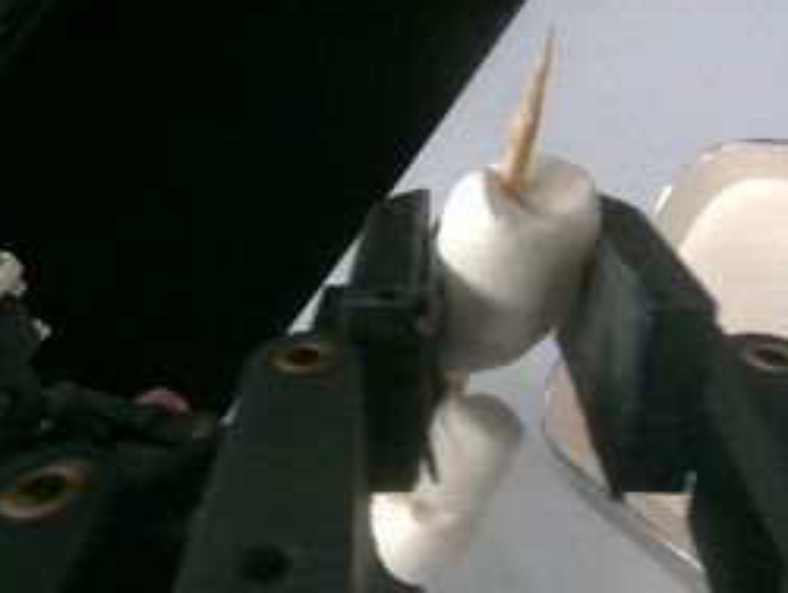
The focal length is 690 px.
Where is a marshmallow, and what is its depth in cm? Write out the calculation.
Location: (512, 247)
Edge pixels: (443, 266), (585, 262)
Apparent size = sqrt((585 - 443)^2 + (266 - 262)^2) = 142 px
Actual size ≈ 1.8 cm
Depth = focal length * actual size / apparent size = 690 * 1.8 / 142 = 8.7 cm
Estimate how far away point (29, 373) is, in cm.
17.0
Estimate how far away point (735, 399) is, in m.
0.065
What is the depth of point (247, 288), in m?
1.103
